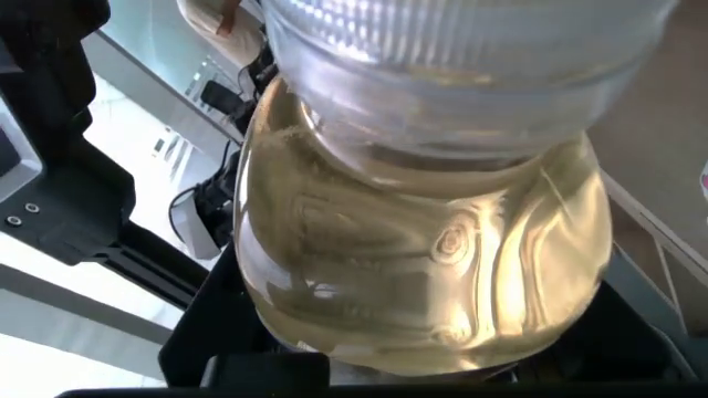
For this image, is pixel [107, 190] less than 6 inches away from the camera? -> No.
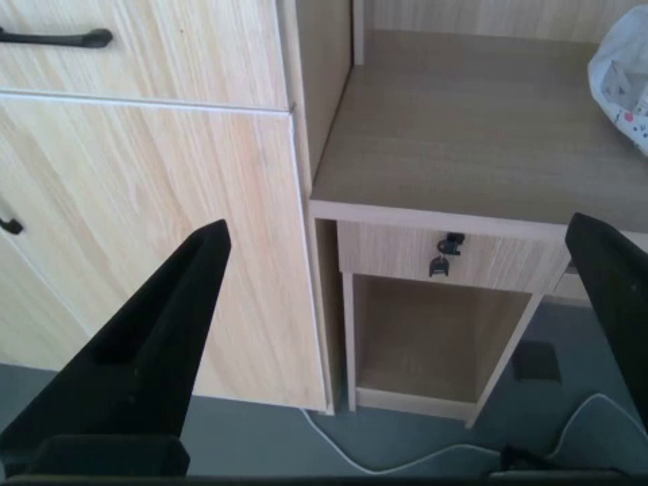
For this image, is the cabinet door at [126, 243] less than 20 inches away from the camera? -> No.
